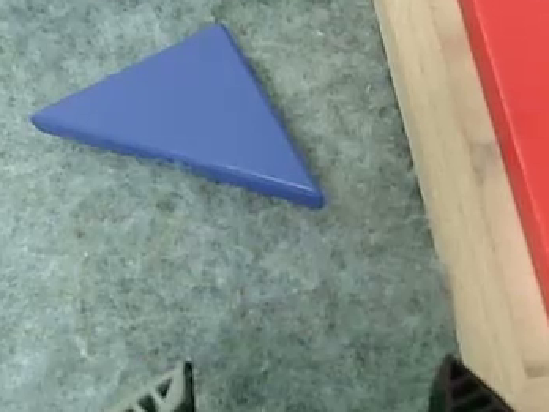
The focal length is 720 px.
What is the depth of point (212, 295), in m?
0.124
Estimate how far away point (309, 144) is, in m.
0.132
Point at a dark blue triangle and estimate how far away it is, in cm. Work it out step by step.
Location: (188, 117)
Edge pixels: (176, 163), (216, 23)
Size in the image = √((216 - 176)² + (163 - 23)²) = 146 px
Actual size ≈ 2.8 cm
Depth = focal length · actual size / size in the image = 720 · 2.8 / 146 = 13.8 cm
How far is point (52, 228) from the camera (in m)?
0.127
